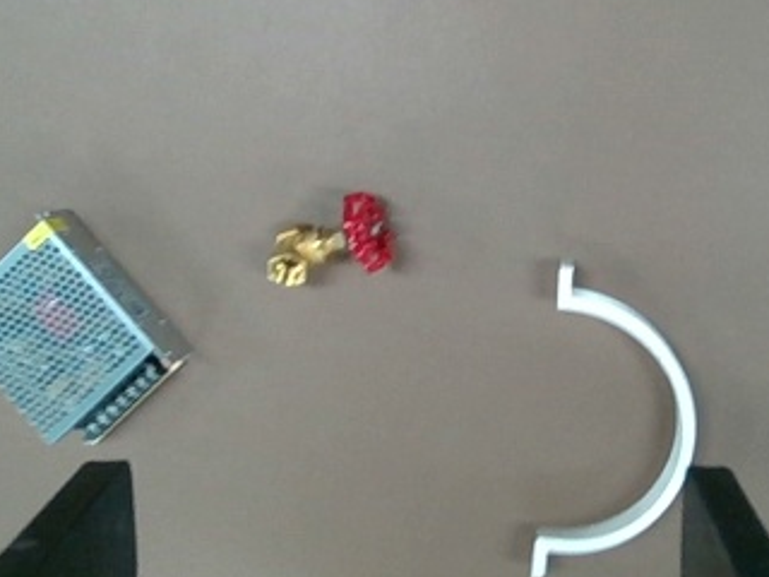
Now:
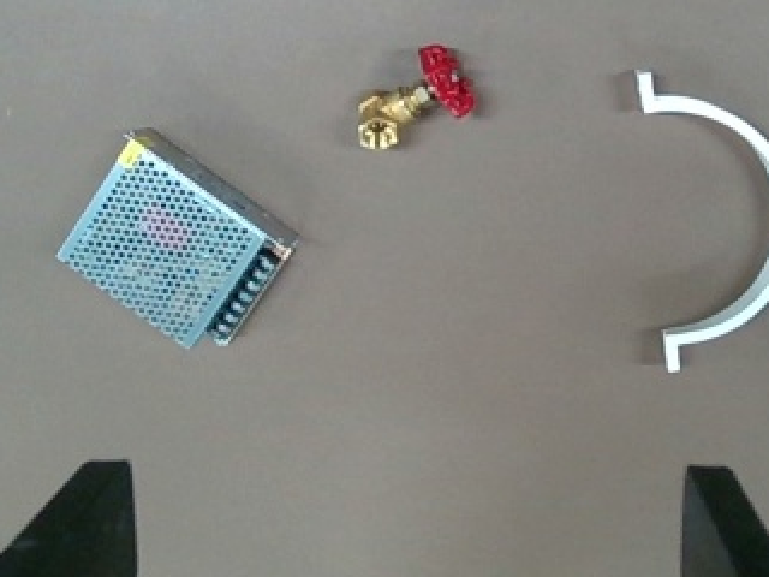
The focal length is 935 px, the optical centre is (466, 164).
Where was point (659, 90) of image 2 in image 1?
[580, 284]
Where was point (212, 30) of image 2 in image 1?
[151, 127]
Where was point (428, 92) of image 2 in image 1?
[346, 240]
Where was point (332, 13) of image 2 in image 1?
[272, 136]
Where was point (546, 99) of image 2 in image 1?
[466, 269]
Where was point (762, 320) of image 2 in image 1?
[639, 544]
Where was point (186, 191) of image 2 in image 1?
[84, 284]
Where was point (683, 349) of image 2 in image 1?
[552, 557]
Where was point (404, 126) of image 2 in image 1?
[316, 266]
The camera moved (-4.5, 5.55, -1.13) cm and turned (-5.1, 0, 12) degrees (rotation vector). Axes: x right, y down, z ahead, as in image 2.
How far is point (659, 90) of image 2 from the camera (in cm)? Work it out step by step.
Match in image 1: (580, 284)
Lens distortion: small
Without the rotation = (580, 284) rotated by (5.1, 0, -12) degrees = (593, 175)
Disparity in y = 175 - 90 = 85 px
Pixels from centre = 175 - 164 = 11 px
Depth = (focal length · move down - pixels from centre · move ahead) / disparity = (935 · 5.55 - 11 · (-1.13)) / 85 = (5189.25 - (-12.43)) / 85 = 5201.68 / 85 = 61.2 cm
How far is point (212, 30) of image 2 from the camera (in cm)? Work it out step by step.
Match in image 1: (151, 127)
Lens distortion: small
Without the rotation = (151, 127) rotated by (5.1, 0, -12) degrees = (140, 111)
Disparity in y = 111 - 30 = 81 px
Pixels from centre = 111 - 164 = -53 px
Depth = (focal length · move down - pixels from centre · move ahead) / disparity = (935 · 5.55 - (-53) · (-1.13)) / 81 = (5189.25 - 59.89) / 81 = 5129.36 / 81 = 63.3 cm
